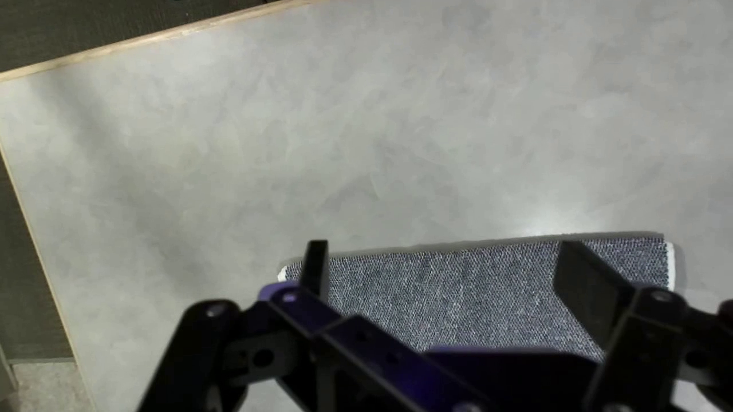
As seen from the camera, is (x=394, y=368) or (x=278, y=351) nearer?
(x=394, y=368)

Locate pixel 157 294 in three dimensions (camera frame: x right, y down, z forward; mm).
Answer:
(-293, 122, 585)

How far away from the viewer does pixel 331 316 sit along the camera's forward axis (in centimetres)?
10.5

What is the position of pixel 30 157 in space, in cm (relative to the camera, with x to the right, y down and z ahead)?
(-45.4, -6.8, 56.6)

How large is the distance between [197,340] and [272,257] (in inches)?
17.65

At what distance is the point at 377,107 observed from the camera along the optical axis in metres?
0.462

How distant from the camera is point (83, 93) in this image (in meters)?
0.526

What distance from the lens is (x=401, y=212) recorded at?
1.603ft

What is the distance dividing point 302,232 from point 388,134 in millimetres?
161

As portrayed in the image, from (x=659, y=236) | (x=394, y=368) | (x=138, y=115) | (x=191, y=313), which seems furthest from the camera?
(x=138, y=115)

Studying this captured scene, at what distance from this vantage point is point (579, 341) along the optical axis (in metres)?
0.471

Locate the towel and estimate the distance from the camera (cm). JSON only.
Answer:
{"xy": [446, 298], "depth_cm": 48.2}

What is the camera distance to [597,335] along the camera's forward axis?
13.4 cm

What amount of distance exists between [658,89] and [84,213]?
2.293 feet

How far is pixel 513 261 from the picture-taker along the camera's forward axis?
0.459 meters

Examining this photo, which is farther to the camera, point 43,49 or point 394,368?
point 43,49

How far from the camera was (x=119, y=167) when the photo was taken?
1.783ft

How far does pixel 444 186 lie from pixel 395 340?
1.288 feet
